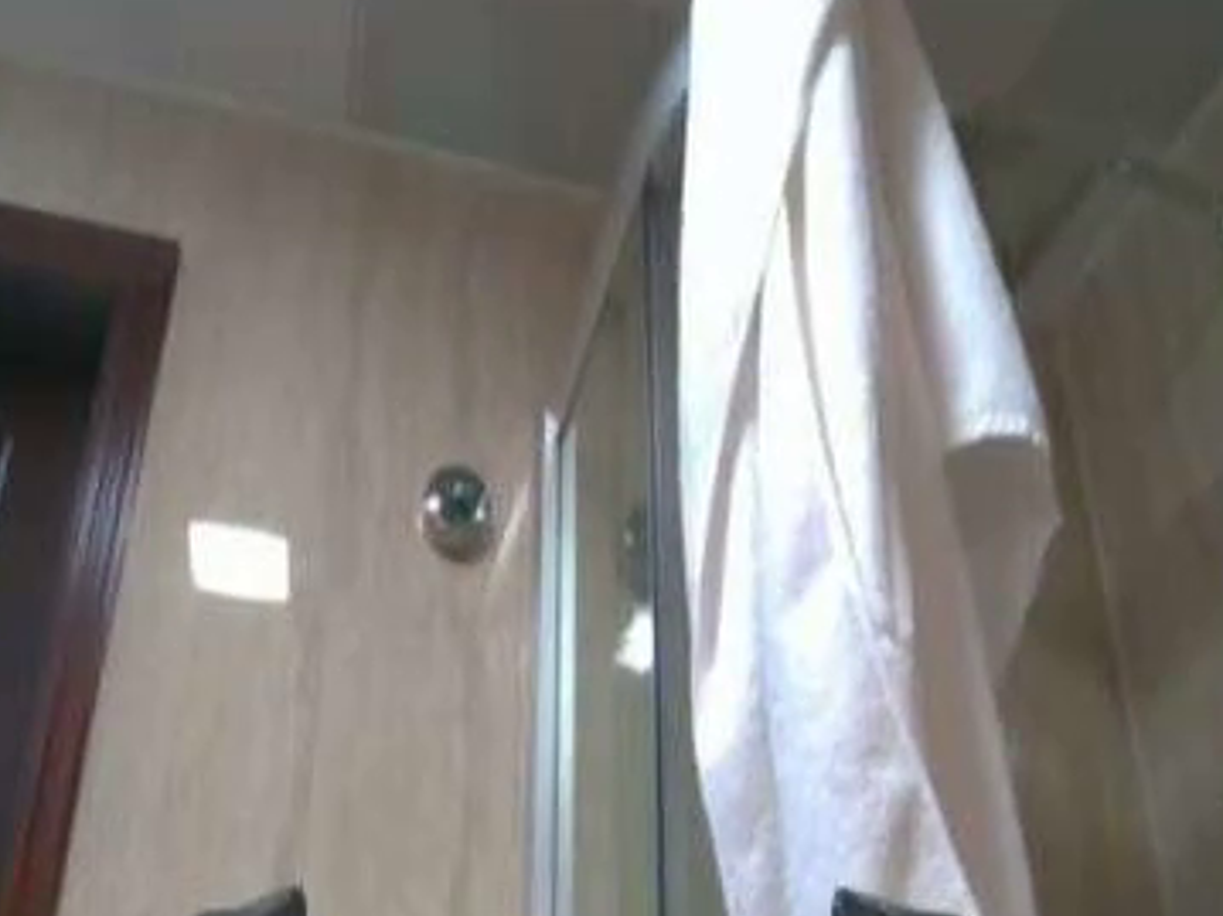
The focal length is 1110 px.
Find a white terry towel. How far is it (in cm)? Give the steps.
Location: (863, 444)
Edge pixels: (682, 431), (1040, 414)
Apparent size = √((1040 - 682)² + (431 - 414)²) = 358 px
True size ≈ 21.6 cm
Distance from the camera = focal length · true size / apparent size = 1110 · 21.6 / 358 = 67.0 cm
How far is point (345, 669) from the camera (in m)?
1.26
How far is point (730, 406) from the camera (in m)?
0.72
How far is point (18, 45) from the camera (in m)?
1.50
